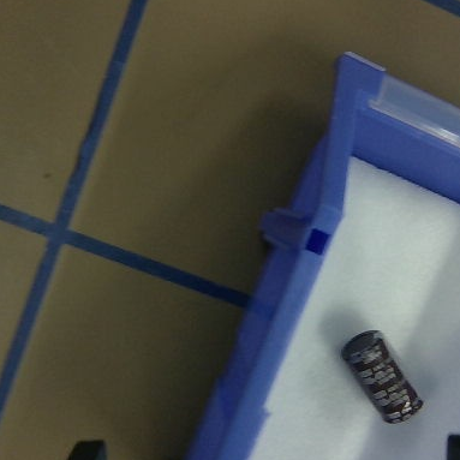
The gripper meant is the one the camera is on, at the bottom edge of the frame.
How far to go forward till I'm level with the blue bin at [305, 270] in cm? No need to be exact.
10 cm

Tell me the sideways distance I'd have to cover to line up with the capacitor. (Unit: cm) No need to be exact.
right: 9 cm

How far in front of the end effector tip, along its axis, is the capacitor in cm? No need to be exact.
21 cm

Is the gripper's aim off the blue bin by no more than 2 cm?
nope

